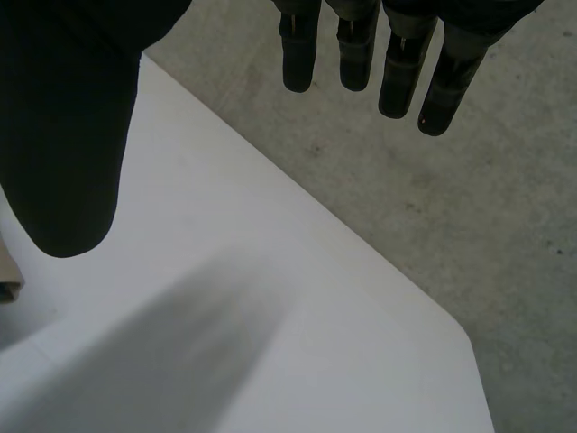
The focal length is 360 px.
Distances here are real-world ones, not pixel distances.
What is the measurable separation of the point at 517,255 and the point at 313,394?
48.3 centimetres

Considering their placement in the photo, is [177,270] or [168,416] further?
[177,270]

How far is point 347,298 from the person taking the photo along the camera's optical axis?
18.80 inches

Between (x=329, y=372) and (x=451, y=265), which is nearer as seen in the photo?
(x=329, y=372)

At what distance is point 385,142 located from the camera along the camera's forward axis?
0.63 metres

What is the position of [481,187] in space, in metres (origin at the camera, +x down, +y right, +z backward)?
(-0.045, 0.332, -0.597)

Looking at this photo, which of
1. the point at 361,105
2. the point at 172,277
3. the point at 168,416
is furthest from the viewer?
the point at 361,105

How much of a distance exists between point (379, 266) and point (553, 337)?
0.33m

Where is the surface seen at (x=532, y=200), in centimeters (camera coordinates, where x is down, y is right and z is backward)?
(-2.1, 40.6, -57.8)

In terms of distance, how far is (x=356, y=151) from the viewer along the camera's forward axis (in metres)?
0.65

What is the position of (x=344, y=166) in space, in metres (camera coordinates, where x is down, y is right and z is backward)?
(-0.088, 0.111, -0.662)

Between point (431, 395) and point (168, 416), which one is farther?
point (431, 395)

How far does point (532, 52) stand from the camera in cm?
52.7

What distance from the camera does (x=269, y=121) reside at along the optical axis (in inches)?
27.00

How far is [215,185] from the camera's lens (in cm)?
48.6

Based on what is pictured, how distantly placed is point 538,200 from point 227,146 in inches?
20.67

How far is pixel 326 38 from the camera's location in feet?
2.01

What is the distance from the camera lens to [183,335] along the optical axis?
0.907ft

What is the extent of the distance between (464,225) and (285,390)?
0.47 meters

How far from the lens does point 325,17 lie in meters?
0.61

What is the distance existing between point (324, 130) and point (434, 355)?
0.41 meters

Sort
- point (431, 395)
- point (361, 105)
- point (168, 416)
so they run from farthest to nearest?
point (361, 105), point (431, 395), point (168, 416)

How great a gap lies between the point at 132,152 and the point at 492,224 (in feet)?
1.89
